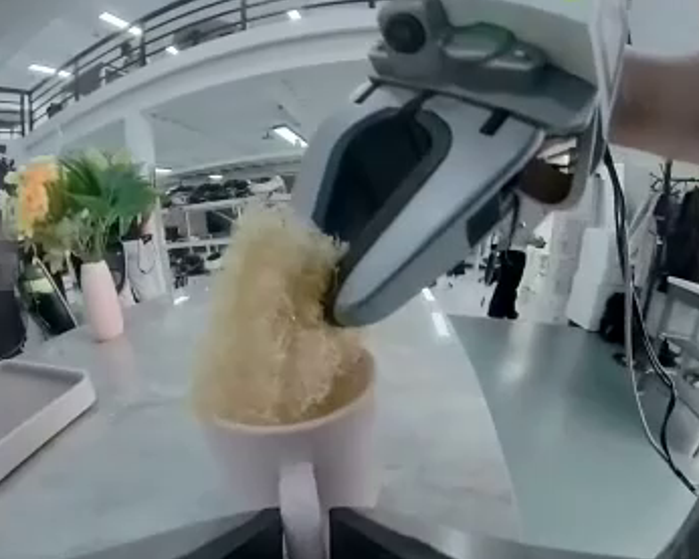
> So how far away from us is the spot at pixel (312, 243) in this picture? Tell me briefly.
Roughly 0.3 feet.
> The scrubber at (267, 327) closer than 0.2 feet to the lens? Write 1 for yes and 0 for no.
0
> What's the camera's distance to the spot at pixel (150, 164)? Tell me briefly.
Depth: 11.0 feet.
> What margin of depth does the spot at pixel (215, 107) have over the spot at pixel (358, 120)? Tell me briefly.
11.0 feet farther.
